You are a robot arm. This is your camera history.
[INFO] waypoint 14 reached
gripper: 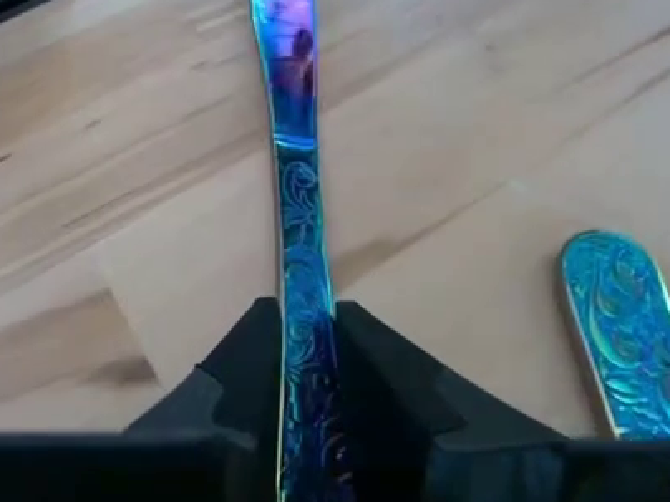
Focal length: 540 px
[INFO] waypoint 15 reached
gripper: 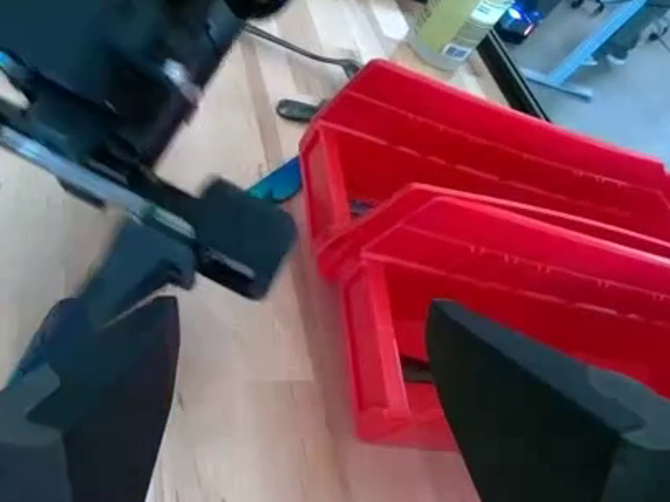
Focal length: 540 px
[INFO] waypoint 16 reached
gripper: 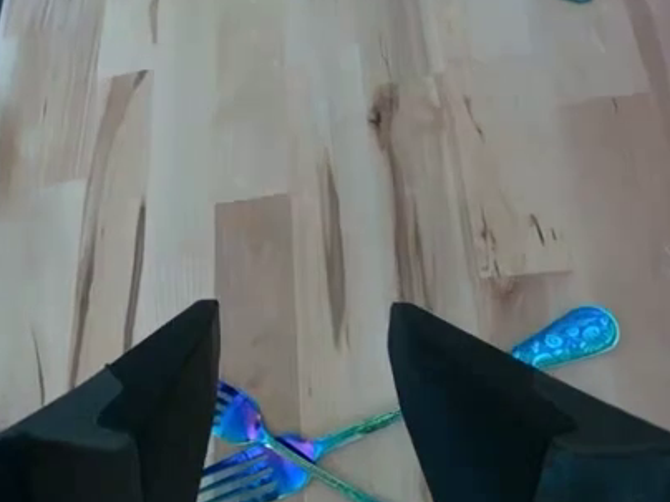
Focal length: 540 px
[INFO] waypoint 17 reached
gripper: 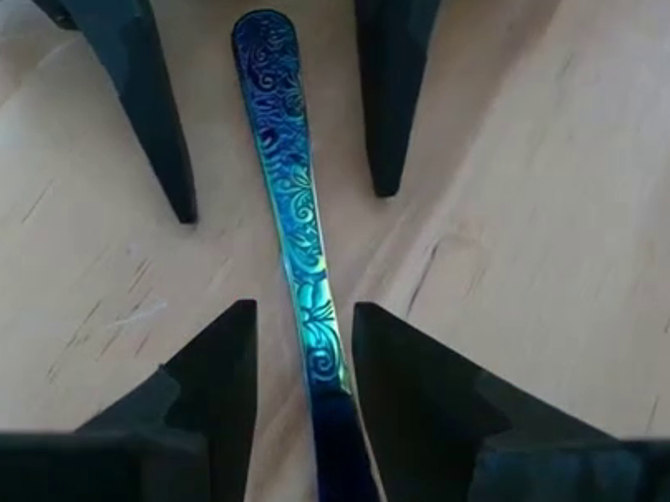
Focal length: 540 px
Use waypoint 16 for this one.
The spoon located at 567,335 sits 22 cm from the camera.
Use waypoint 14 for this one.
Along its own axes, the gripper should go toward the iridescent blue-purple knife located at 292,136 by 0 cm left and 3 cm up.
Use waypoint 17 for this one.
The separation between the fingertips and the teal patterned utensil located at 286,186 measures 5 cm.
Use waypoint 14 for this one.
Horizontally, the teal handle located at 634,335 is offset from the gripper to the right.
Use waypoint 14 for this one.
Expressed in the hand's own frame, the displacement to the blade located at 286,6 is 0 cm left, 6 cm up and 8 cm forward.
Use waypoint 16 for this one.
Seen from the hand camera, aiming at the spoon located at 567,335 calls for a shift down.
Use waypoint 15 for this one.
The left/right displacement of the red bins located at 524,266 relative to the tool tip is 14 cm right.
